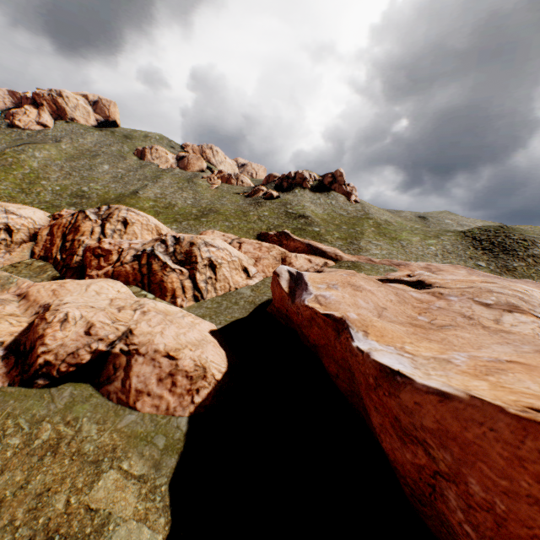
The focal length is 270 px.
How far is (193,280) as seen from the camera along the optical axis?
29.0 m

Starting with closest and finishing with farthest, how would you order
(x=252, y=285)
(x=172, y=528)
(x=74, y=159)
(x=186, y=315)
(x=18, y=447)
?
(x=172, y=528) < (x=18, y=447) < (x=186, y=315) < (x=252, y=285) < (x=74, y=159)

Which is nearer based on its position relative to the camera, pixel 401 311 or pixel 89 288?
pixel 401 311

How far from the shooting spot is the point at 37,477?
12766mm

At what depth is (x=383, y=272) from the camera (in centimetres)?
3509

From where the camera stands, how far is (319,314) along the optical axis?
1535 cm

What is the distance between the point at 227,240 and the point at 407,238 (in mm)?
34273

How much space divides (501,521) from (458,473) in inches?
48.7

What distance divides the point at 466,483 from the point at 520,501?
46.2 inches

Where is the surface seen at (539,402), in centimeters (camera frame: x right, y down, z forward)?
(720, 355, 721)

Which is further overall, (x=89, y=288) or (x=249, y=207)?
(x=249, y=207)

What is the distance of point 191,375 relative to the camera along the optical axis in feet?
56.4

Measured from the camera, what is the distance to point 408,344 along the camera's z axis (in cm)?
1209

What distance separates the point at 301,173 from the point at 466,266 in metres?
49.2

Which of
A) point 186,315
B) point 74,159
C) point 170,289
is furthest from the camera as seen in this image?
point 74,159

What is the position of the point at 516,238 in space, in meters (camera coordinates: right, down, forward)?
(40.13, -5.15, 43.91)

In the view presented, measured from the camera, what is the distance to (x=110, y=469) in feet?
43.3

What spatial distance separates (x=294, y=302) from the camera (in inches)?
789

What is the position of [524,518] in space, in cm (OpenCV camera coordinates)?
(641, 626, 680)

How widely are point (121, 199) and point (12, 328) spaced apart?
48702 mm

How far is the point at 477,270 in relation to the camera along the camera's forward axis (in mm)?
36656

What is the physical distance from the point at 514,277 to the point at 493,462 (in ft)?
134

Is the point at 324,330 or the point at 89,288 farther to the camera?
the point at 89,288
